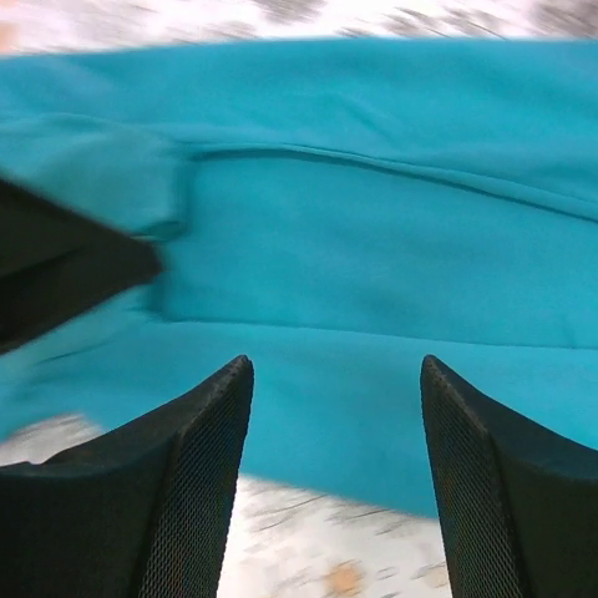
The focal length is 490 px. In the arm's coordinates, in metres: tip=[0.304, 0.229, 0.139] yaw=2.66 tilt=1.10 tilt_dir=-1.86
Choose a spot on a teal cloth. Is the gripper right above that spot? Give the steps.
Teal cloth: at (511, 211)
Spot straight below the gripper: (415, 381)
Gap right in the picture: about 0.053 m
Gap up in the picture: about 0.087 m
Picture right, in the arm's axes = (cos(yaw), sin(yaw)) = (cos(2.66), sin(2.66)) = (-0.886, 0.463)
Picture up, in the arm's axes = (-sin(yaw), cos(yaw)) = (-0.463, -0.886)
Move = gap right * picture right + gap up * picture up = 0.053 * (-0.886, 0.463) + 0.087 * (-0.463, -0.886) = (-0.087, -0.053) m
Target = tip + move = (0.304, 0.229) + (-0.087, -0.053) = (0.217, 0.176) m
Distance to move = sqrt((-0.087)^2 + (-0.053)^2) = 0.102 m
Lined up (within 0.02 m)? 0.102 >= 0.02, so no
